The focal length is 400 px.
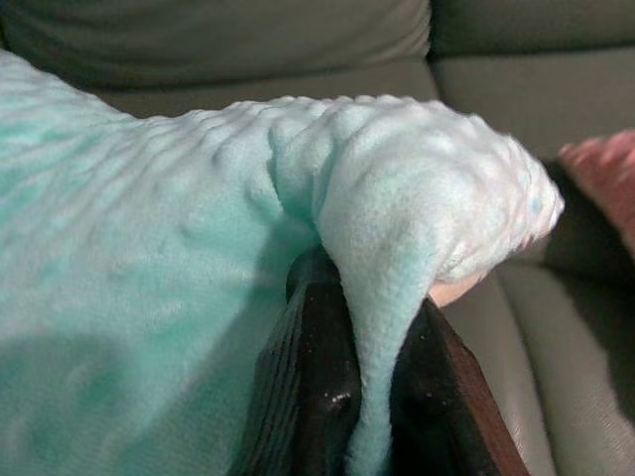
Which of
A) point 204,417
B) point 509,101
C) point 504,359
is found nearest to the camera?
point 204,417

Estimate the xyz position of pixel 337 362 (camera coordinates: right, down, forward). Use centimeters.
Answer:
(0.3, 1.9, 6.0)

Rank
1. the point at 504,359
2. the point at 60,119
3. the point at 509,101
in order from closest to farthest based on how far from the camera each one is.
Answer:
the point at 60,119, the point at 504,359, the point at 509,101

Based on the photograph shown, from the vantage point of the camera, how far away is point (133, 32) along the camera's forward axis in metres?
0.445

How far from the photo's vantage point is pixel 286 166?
0.112 metres

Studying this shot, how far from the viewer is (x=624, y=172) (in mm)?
308

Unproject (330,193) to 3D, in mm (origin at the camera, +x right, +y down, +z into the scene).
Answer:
(3, -9, 85)

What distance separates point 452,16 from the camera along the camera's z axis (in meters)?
0.482

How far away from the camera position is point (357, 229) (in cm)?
7.0

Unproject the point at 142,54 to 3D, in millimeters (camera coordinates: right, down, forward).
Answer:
(-200, -209, 459)

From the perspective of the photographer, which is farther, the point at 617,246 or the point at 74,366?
the point at 617,246

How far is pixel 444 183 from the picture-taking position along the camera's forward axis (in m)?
0.074

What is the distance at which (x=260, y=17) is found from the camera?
1.452 ft

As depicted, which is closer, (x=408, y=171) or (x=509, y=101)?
(x=408, y=171)

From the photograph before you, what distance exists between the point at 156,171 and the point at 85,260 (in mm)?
34

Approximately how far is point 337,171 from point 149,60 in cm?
46.4

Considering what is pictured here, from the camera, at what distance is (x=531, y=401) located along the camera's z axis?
0.882ft

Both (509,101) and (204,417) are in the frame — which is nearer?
(204,417)

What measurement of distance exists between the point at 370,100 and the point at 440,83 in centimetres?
39.5

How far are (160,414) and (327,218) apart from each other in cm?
5.3

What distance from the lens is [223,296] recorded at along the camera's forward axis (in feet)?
0.337

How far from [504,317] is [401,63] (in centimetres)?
33.3

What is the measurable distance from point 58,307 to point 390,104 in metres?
0.106
